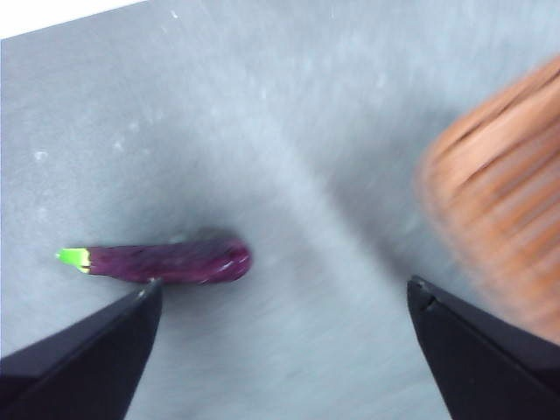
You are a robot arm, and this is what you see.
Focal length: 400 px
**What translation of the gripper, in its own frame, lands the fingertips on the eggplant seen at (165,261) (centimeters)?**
left by 10.9 cm, down by 9.6 cm and forward by 20.5 cm

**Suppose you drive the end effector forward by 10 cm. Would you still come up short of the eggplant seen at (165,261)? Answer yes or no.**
yes

